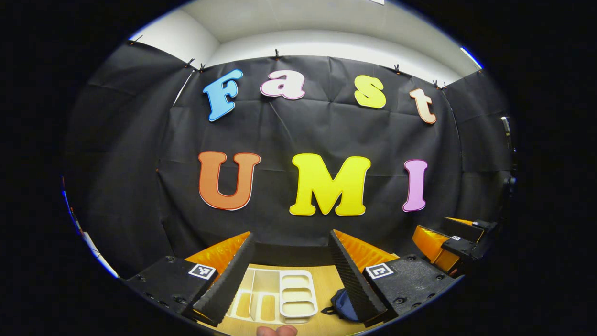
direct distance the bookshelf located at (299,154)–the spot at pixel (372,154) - Not in the image
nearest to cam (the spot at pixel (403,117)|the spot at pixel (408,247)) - The spot at pixel (408,247)
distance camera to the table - 477 mm
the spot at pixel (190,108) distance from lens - 647 mm
